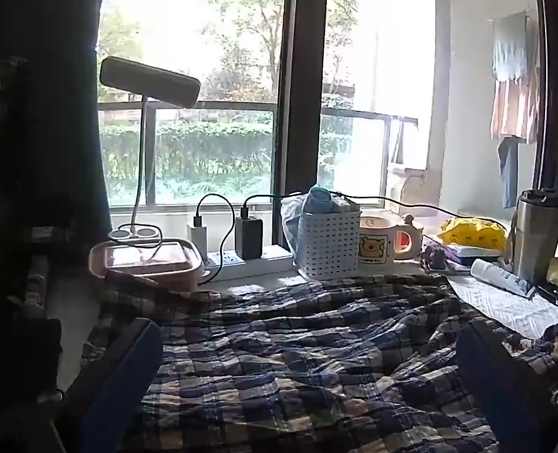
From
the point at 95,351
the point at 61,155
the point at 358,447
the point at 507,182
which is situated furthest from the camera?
the point at 507,182

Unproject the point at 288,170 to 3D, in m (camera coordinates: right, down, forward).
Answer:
(0.017, -0.105, 0.674)

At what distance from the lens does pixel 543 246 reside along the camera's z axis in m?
0.477

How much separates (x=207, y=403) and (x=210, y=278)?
12.53 inches

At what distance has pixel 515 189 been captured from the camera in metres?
1.609

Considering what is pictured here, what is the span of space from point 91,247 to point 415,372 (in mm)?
470

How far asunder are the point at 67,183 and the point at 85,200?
39mm

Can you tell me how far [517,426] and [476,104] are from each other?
2.340 metres

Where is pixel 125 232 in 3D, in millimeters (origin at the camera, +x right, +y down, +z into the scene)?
(-253, 10, 559)

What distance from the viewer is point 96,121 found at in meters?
0.484

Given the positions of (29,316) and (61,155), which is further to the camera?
(61,155)

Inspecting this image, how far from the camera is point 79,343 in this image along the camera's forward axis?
14.27 inches

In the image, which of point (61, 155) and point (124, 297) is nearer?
point (124, 297)

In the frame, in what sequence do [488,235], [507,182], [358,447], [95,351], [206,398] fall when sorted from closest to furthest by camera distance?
[358,447] < [206,398] < [95,351] < [488,235] < [507,182]

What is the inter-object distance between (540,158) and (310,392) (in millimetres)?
1031

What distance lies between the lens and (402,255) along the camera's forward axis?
646 mm

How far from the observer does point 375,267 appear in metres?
0.619

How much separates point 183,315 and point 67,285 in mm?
225

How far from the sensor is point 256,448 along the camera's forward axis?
21.9 cm

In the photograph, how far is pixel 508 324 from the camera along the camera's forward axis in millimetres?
405

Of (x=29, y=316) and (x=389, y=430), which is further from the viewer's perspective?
(x=29, y=316)

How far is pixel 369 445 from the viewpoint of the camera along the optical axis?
0.214 metres

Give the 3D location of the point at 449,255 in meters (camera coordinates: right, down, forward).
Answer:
(0.318, 0.055, 0.624)
